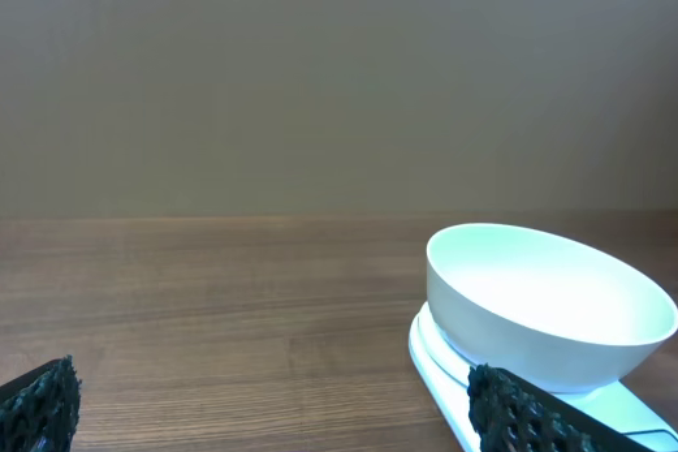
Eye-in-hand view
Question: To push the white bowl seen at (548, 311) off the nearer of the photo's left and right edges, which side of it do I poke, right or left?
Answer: left

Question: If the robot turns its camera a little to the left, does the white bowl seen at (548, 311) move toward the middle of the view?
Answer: no

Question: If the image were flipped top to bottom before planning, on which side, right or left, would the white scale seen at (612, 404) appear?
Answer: right

